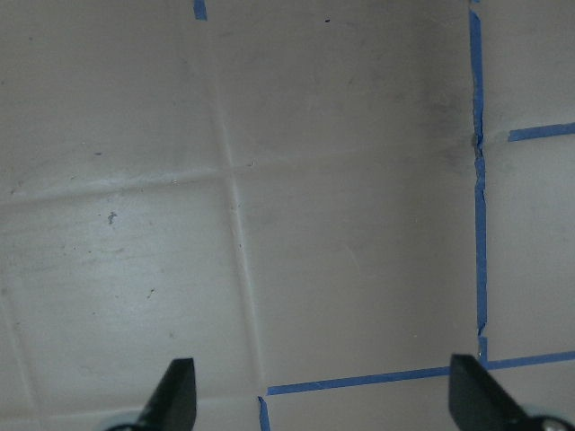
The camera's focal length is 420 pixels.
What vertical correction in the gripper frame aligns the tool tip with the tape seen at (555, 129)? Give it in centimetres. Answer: 11.2 up
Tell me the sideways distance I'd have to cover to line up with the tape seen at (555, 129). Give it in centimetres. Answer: 23.7 to the right
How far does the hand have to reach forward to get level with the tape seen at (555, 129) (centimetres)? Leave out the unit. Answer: 24.5
